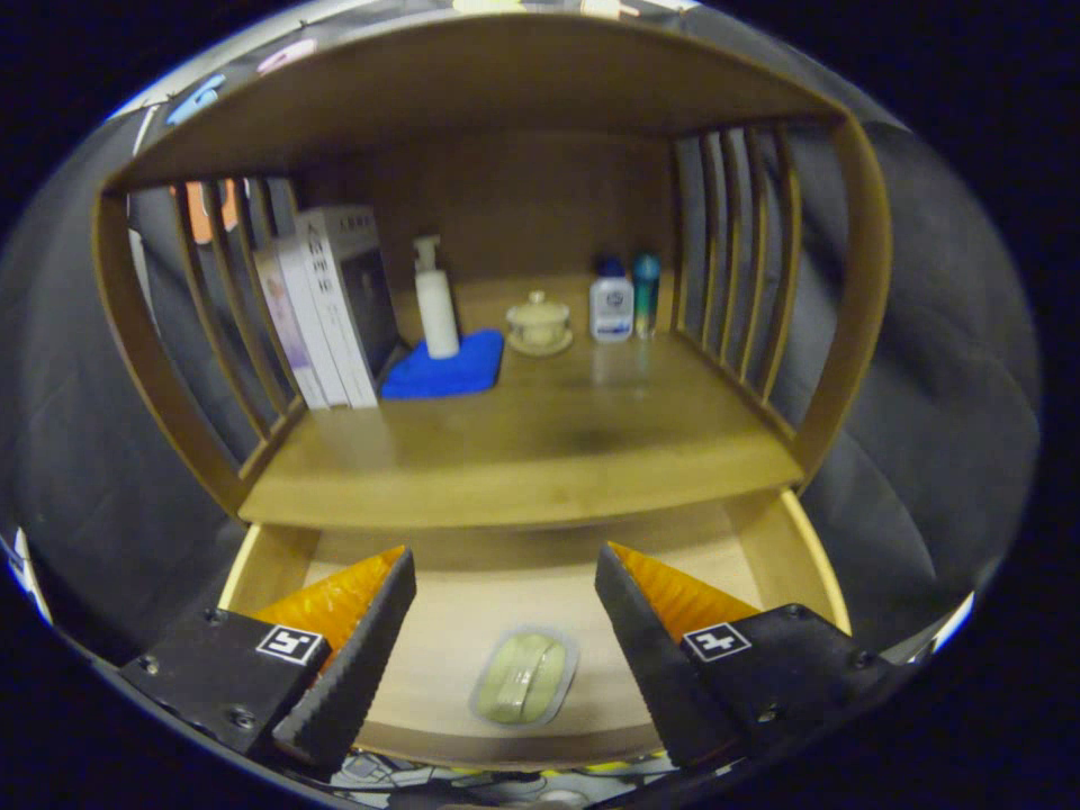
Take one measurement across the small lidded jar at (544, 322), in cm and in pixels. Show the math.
Actual size ≈ 7.8 cm
Edge pixels: (508, 326), (570, 320)
Size in pixels = sqrt((570 - 508)^2 + (326 - 320)^2) = 62 px
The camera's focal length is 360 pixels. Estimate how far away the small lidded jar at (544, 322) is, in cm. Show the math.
Distance from the camera = focal length * actual size / size in pixels = 360 * 7.8 / 62 = 45.3 cm
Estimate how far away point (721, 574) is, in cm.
26.8
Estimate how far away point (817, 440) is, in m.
0.218
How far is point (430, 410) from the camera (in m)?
0.378
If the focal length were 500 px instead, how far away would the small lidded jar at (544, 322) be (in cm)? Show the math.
Distance from the camera = focal length * actual size / size in pixels = 500 * 7.8 / 62 = 62.9 cm
